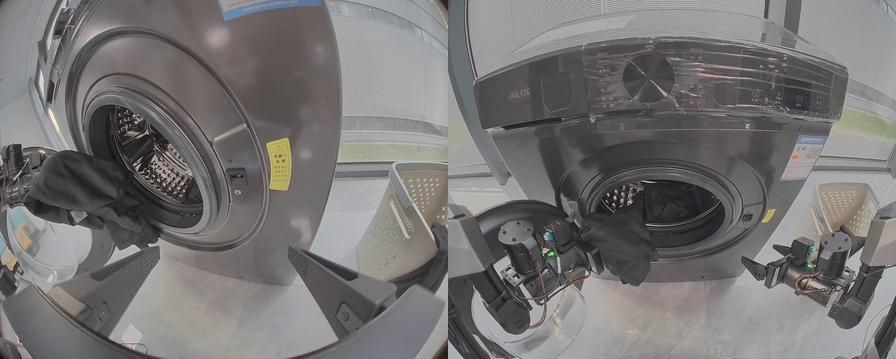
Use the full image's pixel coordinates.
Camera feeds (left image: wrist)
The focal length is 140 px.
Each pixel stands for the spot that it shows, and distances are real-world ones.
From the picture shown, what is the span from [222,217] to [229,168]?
98mm

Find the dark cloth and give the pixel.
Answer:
[446, 255]

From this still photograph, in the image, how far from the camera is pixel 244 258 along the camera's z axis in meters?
0.284

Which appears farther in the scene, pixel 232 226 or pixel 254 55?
pixel 232 226

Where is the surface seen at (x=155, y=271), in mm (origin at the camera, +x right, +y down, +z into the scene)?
(-321, 439, 538)

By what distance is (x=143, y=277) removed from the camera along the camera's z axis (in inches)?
2.80

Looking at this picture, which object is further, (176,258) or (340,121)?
(176,258)

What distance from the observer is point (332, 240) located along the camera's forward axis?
44.8 cm

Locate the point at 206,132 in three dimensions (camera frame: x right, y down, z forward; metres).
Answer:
(-0.018, -0.047, 0.136)

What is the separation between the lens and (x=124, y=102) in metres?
0.130

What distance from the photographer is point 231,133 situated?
123 mm

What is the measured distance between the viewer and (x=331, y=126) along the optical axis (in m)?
0.086

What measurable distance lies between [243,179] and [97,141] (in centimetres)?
32.5

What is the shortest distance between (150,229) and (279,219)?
1.096 ft

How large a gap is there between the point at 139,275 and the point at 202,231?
0.663ft

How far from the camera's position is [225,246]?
285 mm

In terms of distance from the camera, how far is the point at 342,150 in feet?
2.105

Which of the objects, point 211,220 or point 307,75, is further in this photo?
point 211,220
